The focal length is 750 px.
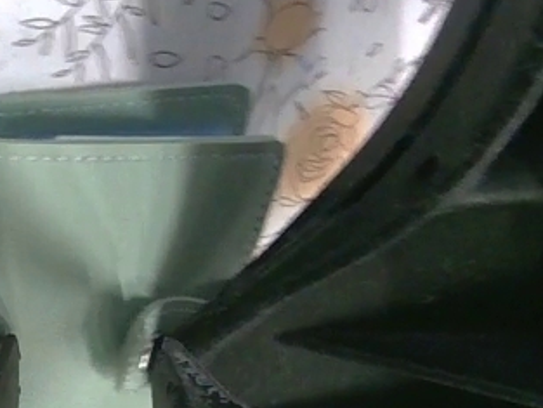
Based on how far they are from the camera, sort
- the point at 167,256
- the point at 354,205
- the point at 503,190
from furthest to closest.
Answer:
the point at 167,256 → the point at 354,205 → the point at 503,190

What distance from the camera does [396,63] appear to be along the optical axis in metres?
0.209

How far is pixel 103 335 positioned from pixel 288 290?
43 mm

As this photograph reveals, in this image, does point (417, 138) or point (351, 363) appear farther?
point (351, 363)

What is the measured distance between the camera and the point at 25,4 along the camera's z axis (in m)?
0.128

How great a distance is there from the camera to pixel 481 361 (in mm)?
137

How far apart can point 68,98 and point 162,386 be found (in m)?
0.059

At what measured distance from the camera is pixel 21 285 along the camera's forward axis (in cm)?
13.8

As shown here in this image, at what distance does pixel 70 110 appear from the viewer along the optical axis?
0.143 meters

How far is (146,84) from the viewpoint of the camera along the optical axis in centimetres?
15.4

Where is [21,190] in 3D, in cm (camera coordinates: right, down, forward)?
(-4.4, -0.3, 12.9)

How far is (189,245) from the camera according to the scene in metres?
0.159

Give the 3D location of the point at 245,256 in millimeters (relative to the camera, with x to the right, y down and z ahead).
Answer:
(-6, 12, 173)

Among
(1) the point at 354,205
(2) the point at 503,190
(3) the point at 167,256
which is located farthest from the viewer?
(3) the point at 167,256

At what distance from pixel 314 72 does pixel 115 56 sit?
58 millimetres

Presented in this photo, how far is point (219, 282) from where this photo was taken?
0.556 feet

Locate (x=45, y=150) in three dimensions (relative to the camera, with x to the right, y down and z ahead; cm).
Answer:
(-4.0, -1.0, 12.8)

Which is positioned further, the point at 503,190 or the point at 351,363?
the point at 351,363

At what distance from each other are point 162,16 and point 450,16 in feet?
0.172

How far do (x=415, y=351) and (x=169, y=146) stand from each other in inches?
2.30

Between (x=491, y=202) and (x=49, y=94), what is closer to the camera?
(x=491, y=202)

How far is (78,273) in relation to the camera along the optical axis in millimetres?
144

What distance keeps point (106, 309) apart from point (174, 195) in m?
0.028
